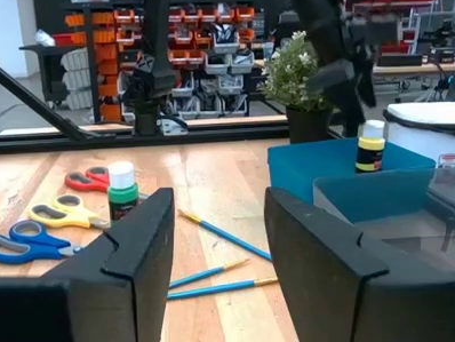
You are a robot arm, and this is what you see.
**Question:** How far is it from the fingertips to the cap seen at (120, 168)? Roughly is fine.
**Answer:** 29 cm

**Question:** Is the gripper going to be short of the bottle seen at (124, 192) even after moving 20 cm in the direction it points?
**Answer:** Yes

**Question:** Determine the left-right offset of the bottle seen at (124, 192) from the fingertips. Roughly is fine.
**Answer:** 7 cm to the left

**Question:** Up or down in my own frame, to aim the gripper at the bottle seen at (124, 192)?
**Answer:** Down

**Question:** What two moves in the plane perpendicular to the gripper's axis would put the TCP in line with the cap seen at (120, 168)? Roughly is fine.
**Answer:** 8 cm to the left, 11 cm down

